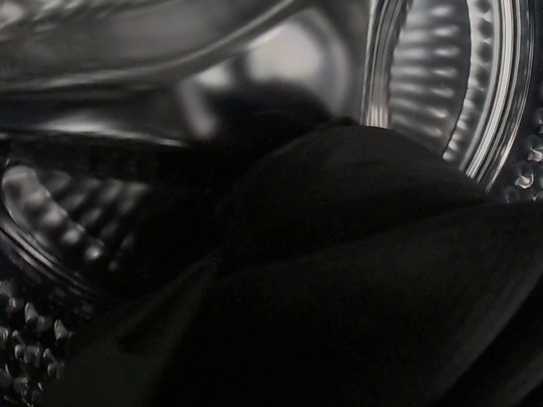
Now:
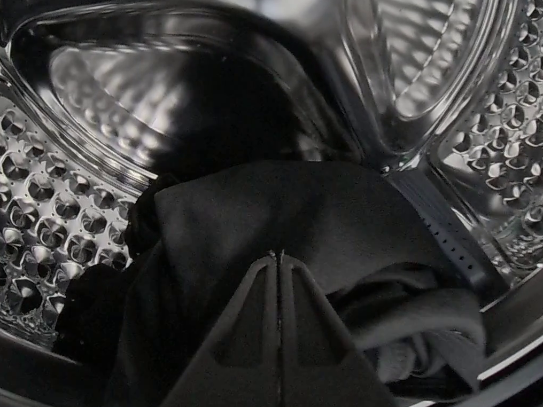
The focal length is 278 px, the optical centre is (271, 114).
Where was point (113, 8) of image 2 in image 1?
[70, 121]
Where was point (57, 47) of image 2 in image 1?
[7, 163]
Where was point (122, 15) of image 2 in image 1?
[81, 130]
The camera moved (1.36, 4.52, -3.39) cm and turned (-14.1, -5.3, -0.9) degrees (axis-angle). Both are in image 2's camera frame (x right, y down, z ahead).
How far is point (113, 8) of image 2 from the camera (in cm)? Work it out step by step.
Same point in image 1: (70, 121)
Lens distortion: too large to triangulate
Depth ≈ 18.1 cm
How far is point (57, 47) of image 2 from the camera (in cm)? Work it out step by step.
Same point in image 1: (7, 163)
Lens distortion: too large to triangulate
Depth ≈ 19.4 cm
